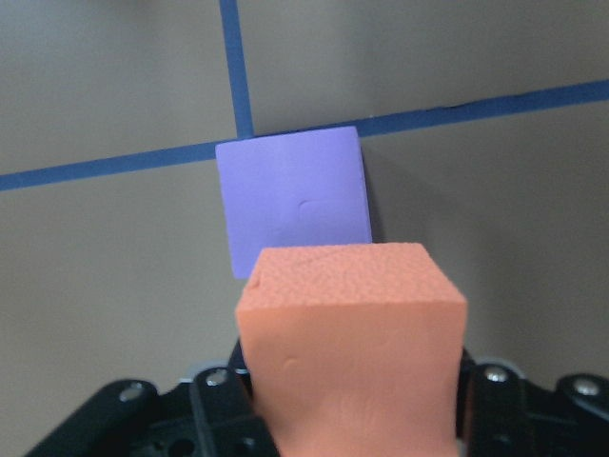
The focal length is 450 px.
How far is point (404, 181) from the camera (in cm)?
24.1
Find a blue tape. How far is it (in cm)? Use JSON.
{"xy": [235, 61], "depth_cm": 25.0}
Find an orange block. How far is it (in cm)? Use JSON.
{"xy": [352, 328], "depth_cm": 11.1}
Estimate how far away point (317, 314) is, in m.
0.111
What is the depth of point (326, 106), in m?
0.245
